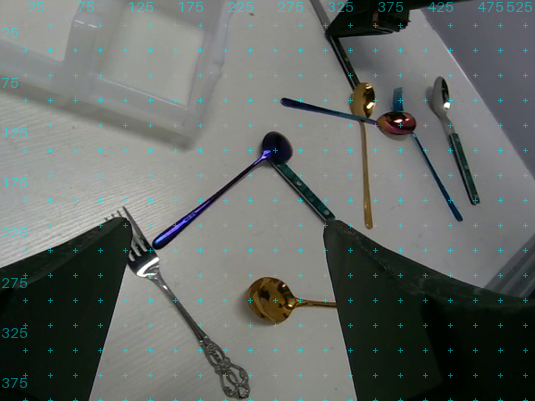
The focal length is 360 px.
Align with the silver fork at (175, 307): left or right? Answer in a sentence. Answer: The answer is left.
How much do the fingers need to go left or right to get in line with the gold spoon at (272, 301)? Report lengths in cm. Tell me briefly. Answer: Approximately 3.7 centimeters to the right.
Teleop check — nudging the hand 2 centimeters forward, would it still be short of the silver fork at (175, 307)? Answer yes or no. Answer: Yes.
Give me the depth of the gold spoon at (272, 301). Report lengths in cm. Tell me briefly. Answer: Somewhere near 33.3 centimeters.
